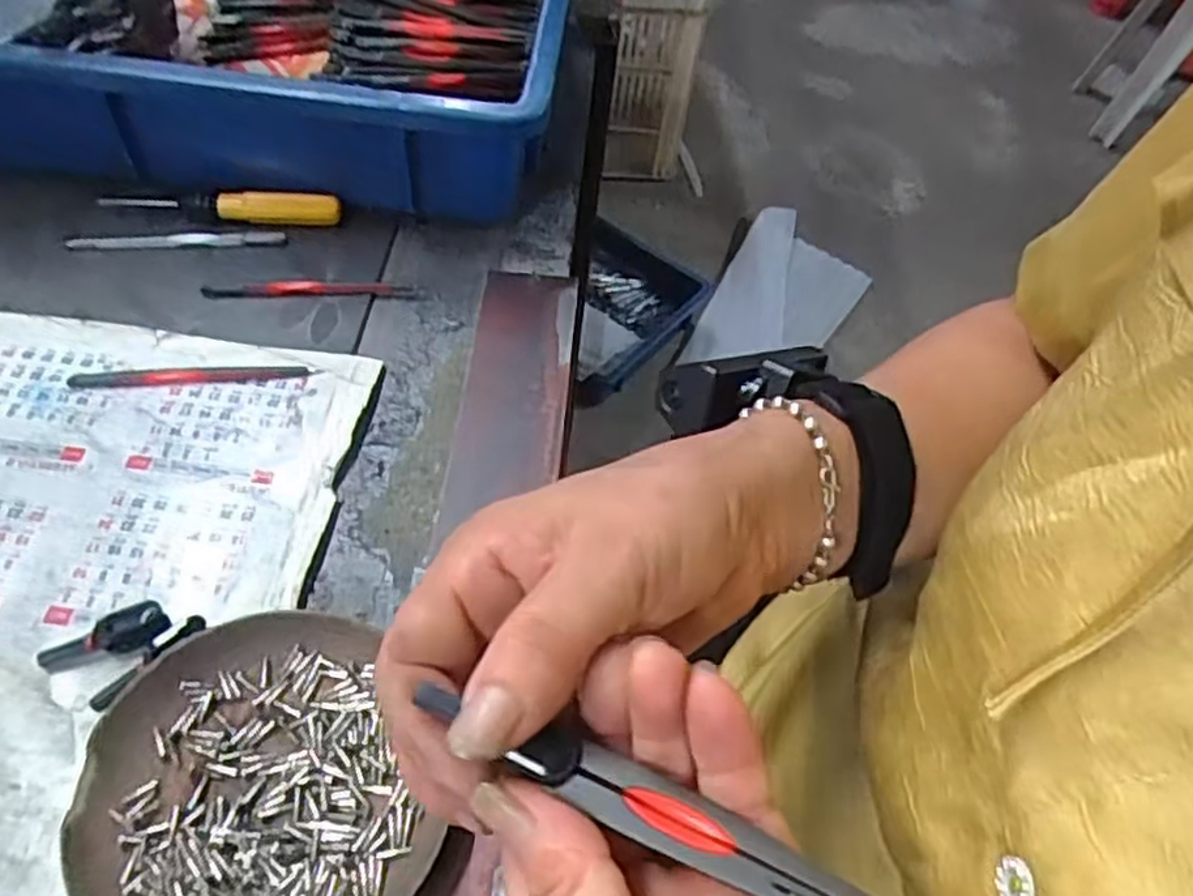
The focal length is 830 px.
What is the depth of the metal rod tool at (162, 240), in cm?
43.9
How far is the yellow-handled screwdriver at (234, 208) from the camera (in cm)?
45.1
